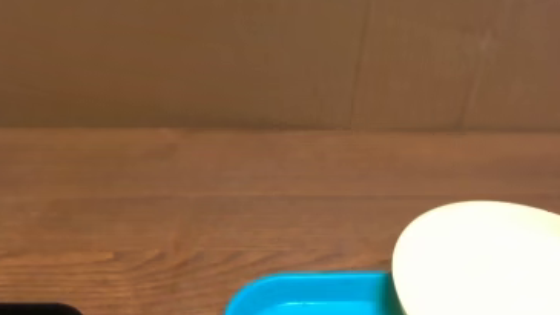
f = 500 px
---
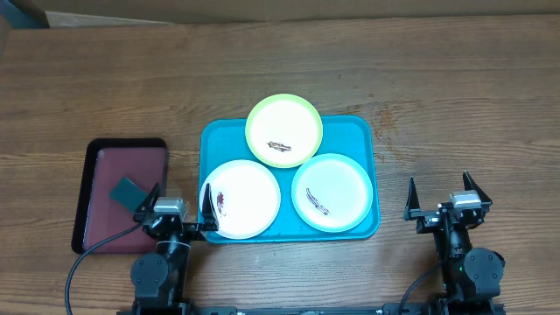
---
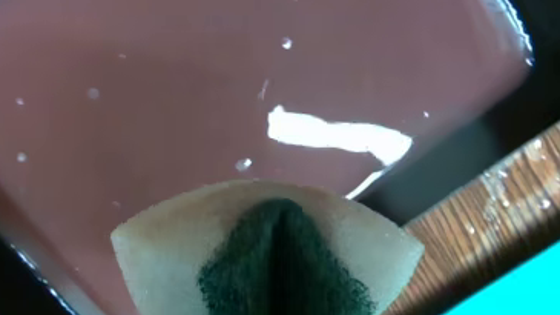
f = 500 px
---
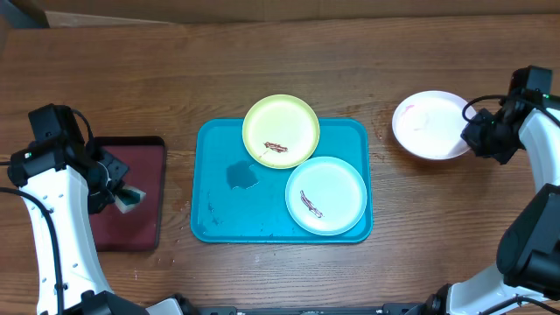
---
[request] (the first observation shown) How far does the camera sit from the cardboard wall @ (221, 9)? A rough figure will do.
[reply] 55 cm.
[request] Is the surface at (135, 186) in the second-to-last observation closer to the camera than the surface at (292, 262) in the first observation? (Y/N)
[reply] Y.
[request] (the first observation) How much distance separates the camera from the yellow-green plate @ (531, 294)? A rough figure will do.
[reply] 35 cm.
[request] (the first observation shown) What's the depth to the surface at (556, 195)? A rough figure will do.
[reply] 50 cm.
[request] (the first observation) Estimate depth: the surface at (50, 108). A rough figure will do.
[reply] 60 cm.
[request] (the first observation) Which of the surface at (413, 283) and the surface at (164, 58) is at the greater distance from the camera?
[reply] The surface at (164, 58).
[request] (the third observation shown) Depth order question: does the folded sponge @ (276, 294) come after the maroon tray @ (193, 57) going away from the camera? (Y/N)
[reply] N.
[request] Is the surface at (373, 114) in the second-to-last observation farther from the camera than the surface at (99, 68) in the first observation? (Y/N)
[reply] N.
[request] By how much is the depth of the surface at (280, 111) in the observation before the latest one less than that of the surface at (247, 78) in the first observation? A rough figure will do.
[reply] 36 cm.
